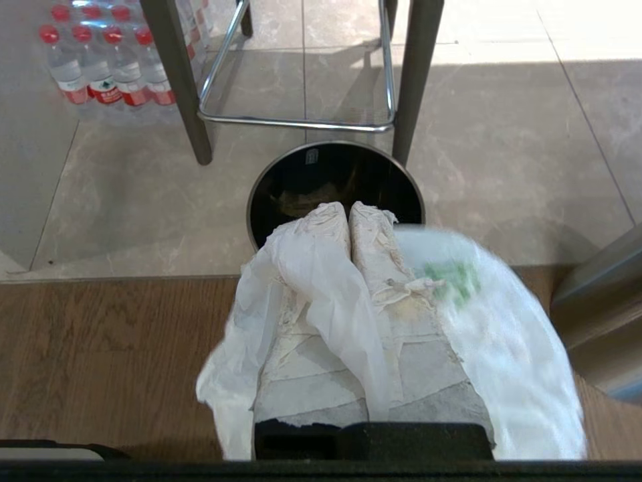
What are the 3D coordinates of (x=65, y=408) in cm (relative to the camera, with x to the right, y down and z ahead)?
(-40.6, 26.5, 67.0)

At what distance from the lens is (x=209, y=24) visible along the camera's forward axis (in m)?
1.084

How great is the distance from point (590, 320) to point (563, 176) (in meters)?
0.341

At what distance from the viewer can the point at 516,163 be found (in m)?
0.907

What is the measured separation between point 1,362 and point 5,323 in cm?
6.9

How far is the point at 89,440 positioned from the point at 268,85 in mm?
805

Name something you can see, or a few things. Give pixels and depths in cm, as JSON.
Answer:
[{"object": "brown wooden floor strip", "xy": [46, 361], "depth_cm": 70.3}]

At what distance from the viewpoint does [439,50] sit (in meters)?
1.082

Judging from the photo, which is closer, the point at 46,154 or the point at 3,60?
the point at 3,60

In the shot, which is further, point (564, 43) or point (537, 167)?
point (564, 43)

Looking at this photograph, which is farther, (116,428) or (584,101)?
(584,101)

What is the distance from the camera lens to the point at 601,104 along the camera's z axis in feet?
3.252

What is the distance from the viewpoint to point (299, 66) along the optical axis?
3.458 ft

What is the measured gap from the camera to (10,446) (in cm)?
46.0

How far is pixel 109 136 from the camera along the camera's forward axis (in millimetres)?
938

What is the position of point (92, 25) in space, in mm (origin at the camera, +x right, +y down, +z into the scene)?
(-434, -409, 807)

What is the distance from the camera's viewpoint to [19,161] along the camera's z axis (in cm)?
75.5

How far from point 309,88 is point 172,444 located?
787mm
